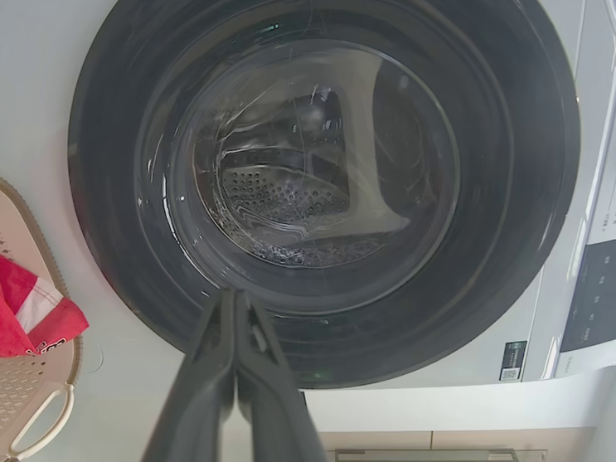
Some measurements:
Operator: As seen in the photo, which lies farther from the camera: the spot at (506, 113) or the spot at (611, 294)?
a: the spot at (611, 294)
b: the spot at (506, 113)
Robot: a
Operator: As seen in the photo, which lies farther from the camera: the spot at (600, 314) or the spot at (493, 213)?
a: the spot at (493, 213)
b: the spot at (600, 314)
Robot: b
Operator: Please report the distance between the lens and the spot at (610, 236).
a: 119.4 cm
b: 69.2 cm
c: 40.1 cm
d: 23.2 cm
Robot: c
Operator: I'd like the distance from the camera to the spot at (550, 271).
a: 76.6 cm
b: 41.5 cm
Robot: b
Operator: is the spot at (453, 329) further away than 19 cm from cam
a: No
b: Yes
Robot: b
Operator: Length of the straight line joining the spot at (611, 294) and the spot at (610, 236)?
a: 7.2 cm
b: 15.3 cm
Robot: a
Operator: how far away is the spot at (550, 271) from the spot at (493, 213)
a: 8.7 cm
b: 5.4 cm
Robot: a
Operator: Work out how far the spot at (506, 113) is from the spot at (453, 329).
a: 13.6 cm
b: 19.7 cm
c: 28.4 cm
d: 41.1 cm
Robot: b
